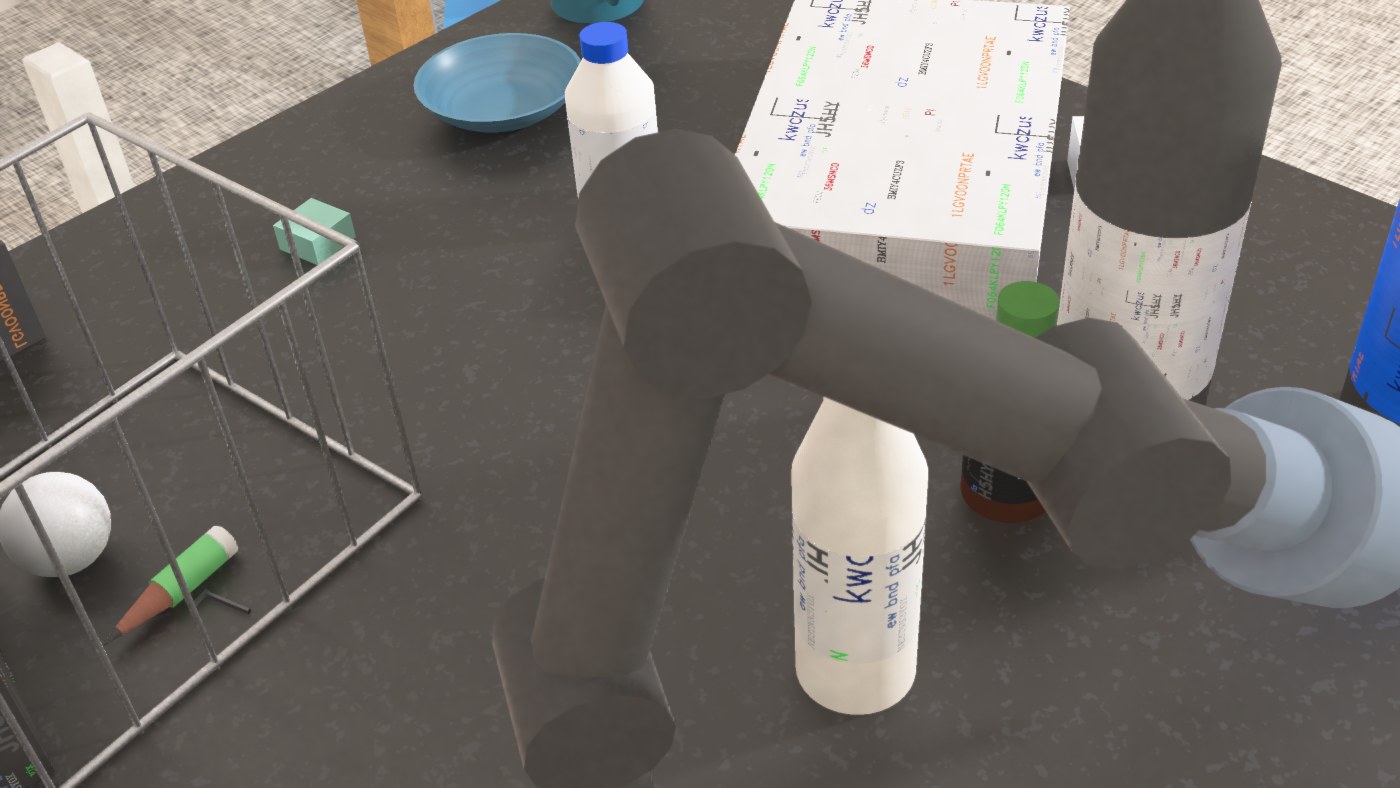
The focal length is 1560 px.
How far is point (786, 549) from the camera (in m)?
0.840
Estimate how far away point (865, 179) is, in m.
0.988
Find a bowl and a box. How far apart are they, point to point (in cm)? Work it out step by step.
Bowl: at (497, 81), depth ≈ 120.9 cm
Box: at (914, 136), depth ≈ 102.1 cm
Gap across the image ≈ 30.7 cm
Depth gap = 120.9 − 102.1 = 18.8 cm
Total distance = √(gap across the image² + depth gap²) = √(30.7² + 18.8²) = 36.0 cm
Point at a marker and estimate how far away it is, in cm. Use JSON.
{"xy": [165, 583], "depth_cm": 82.2}
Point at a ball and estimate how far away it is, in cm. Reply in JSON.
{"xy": [63, 520], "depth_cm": 82.0}
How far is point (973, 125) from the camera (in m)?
1.027
